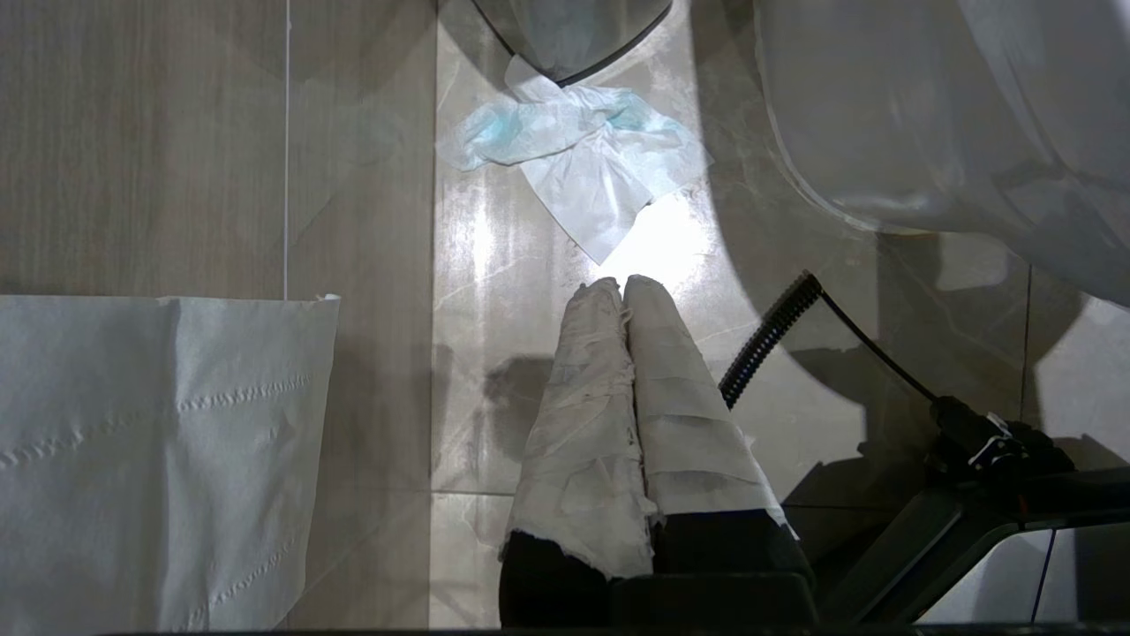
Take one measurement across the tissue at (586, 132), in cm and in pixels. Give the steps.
True size ≈ 13.9 cm
Opposite edges: (541, 200), (617, 88)
Apparent size = sqrt((617 - 541)^2 + (200 - 88)^2) = 135 px
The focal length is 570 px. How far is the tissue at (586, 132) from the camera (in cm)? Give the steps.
Distance = focal length * true size / apparent size = 570 * 13.9 / 135 = 58.7 cm
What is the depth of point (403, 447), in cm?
53.5
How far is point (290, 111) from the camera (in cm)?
33.1
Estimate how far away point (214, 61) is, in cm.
26.6
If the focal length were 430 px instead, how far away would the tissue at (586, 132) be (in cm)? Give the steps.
Distance = focal length * true size / apparent size = 430 * 13.9 / 135 = 44.3 cm
